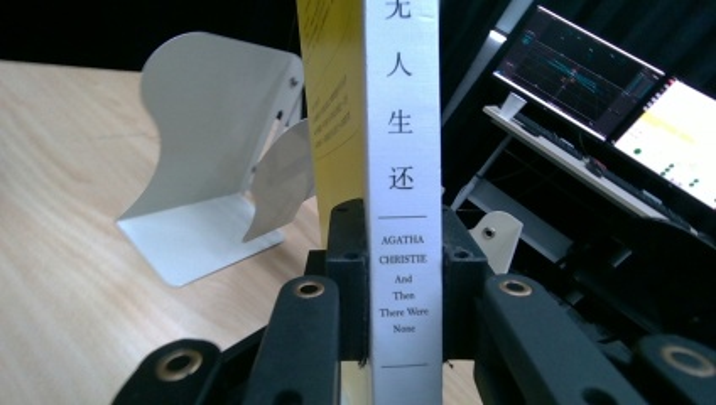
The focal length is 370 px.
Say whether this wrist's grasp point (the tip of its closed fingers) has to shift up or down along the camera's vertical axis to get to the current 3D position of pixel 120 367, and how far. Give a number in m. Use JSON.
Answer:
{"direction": "down", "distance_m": 0.095}

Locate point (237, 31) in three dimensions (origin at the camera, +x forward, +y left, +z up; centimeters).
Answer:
(146.6, 47.9, 69.4)

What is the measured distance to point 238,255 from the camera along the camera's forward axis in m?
0.348

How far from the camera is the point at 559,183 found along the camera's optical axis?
5.833 feet

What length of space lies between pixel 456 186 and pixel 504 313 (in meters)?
2.085

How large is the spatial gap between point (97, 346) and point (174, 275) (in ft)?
0.249

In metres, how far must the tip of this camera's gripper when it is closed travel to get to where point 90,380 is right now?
0.219

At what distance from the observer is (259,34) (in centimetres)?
156.0

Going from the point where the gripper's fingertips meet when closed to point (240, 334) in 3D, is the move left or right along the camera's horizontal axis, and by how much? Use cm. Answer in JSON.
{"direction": "left", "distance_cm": 9.9}

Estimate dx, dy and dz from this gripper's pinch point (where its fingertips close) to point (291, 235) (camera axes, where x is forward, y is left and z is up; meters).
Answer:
(0.300, 0.082, -0.028)

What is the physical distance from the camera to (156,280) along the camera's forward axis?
0.288 meters

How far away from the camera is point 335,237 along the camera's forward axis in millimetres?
88

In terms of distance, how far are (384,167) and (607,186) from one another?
1.640 meters

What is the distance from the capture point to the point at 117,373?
225 millimetres

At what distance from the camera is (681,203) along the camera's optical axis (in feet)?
5.192

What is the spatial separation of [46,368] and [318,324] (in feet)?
0.789

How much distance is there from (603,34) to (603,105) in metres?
0.322

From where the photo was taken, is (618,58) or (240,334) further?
(618,58)

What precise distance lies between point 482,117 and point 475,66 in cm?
30.9

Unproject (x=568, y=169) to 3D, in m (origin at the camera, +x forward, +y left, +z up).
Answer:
(1.439, -0.836, 0.134)

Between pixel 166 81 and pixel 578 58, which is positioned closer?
pixel 166 81

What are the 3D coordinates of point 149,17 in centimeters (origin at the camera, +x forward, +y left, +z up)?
(119.8, 68.2, 61.3)

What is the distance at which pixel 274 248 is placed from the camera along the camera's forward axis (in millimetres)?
381

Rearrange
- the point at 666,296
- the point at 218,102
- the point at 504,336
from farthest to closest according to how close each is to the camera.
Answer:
the point at 666,296, the point at 218,102, the point at 504,336

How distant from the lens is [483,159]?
196.3 centimetres

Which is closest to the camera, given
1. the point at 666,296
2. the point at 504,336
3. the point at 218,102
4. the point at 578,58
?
the point at 504,336

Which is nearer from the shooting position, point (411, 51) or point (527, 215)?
point (411, 51)
